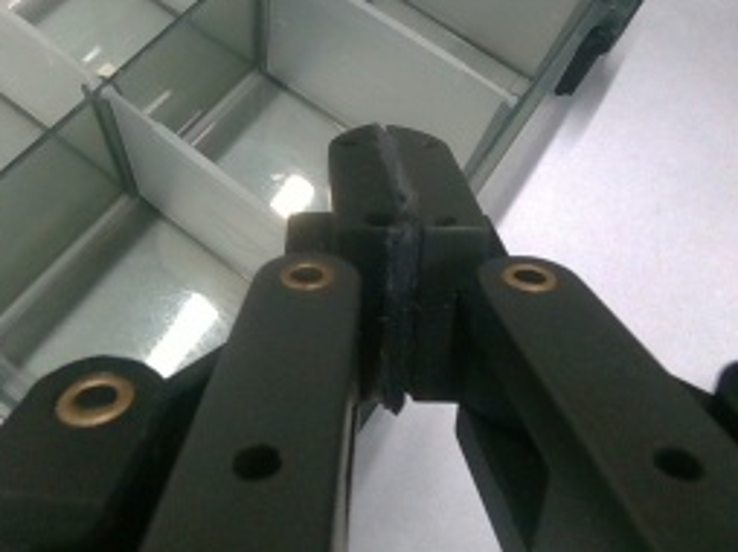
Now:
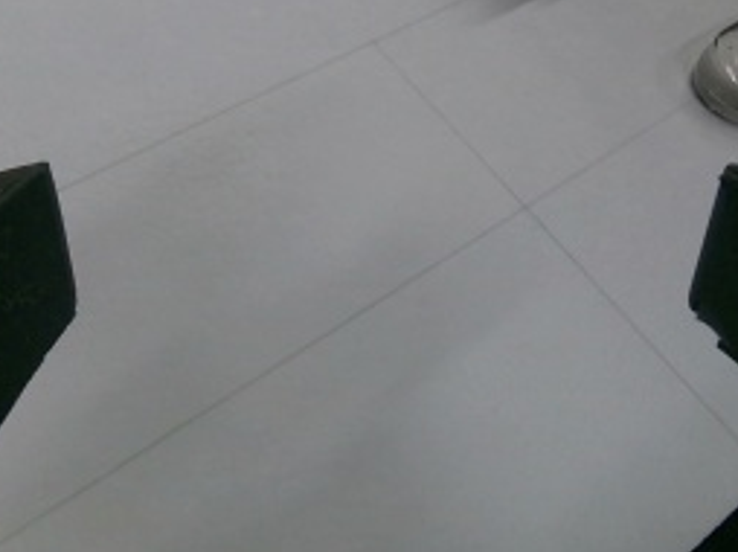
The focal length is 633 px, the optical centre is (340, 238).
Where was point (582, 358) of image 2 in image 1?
out of view
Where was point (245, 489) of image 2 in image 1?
out of view
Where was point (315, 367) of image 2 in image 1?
out of view
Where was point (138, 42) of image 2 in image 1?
out of view
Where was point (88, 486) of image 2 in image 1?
out of view
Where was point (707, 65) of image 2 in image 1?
out of view
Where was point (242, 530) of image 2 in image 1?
out of view
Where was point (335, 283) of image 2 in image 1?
out of view
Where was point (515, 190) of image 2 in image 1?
out of view
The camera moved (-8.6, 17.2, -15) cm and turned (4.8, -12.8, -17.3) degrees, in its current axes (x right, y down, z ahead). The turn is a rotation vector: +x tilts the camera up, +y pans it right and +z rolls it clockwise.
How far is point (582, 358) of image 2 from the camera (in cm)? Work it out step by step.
Same point in image 1: out of view, so can't triangulate
Depth ≈ 19.7 cm
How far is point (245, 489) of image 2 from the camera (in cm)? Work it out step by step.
Same point in image 1: out of view, so can't triangulate
Depth ≈ 17.3 cm
